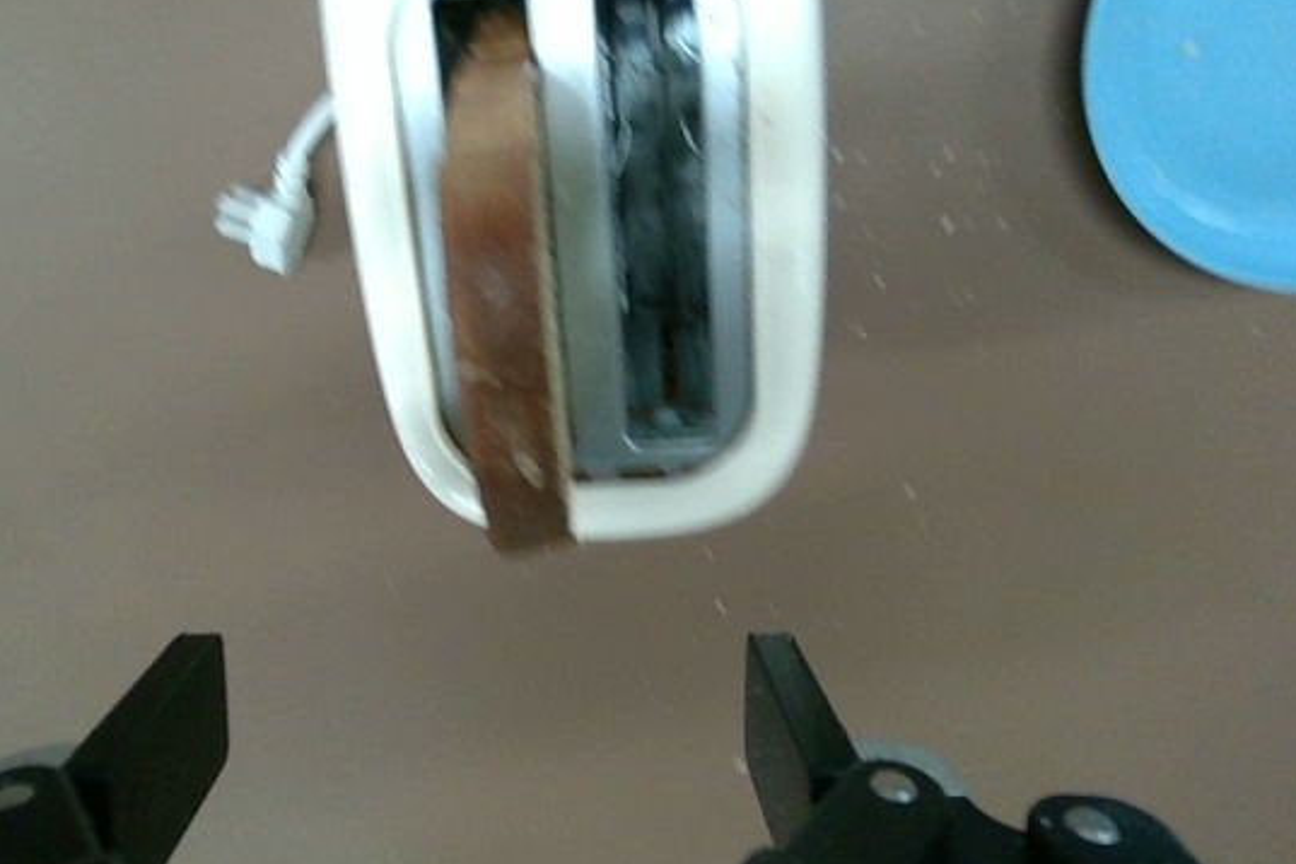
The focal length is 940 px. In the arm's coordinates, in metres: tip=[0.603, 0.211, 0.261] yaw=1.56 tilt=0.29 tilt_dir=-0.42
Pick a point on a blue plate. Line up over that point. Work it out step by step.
Blue plate: pixel (1200, 6)
Where the gripper would land: (518, 536)
Error right in the picture: about 0.233 m
Error up in the picture: about 0.095 m
Picture right, in the arm's axes = (cos(yaw), sin(yaw)) = (cos(1.56), sin(1.56)) = (0.011, 1.000)
Picture up, in the arm's axes = (-sin(yaw), cos(yaw)) = (-1.000, 0.011)
Move = error right * picture right + error up * picture up = 0.233 * (0.011, 1.000) + 0.095 * (-1.000, 0.011) = (-0.092, 0.234) m
New position = tip + move = (0.603, 0.211) + (-0.092, 0.234) = (0.511, 0.445) m
Length of the move = sqrt((-0.092)^2 + 0.234^2) = 0.251 m
Lined up before moving (within 0.02 m)? 0.251 >= 0.02, so no
